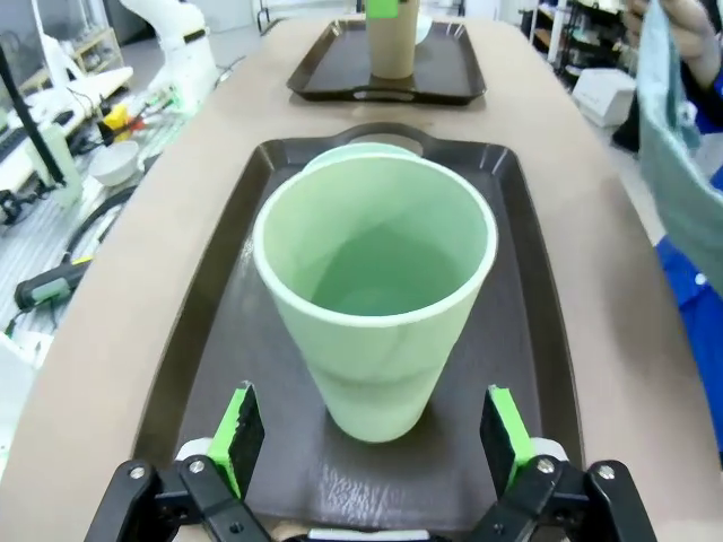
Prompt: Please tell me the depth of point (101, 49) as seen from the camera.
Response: 247.2 centimetres

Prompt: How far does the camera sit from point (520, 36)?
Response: 77.3 centimetres

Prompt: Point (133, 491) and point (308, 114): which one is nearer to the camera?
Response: Point (133, 491)

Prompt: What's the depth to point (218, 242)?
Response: 34.2 centimetres

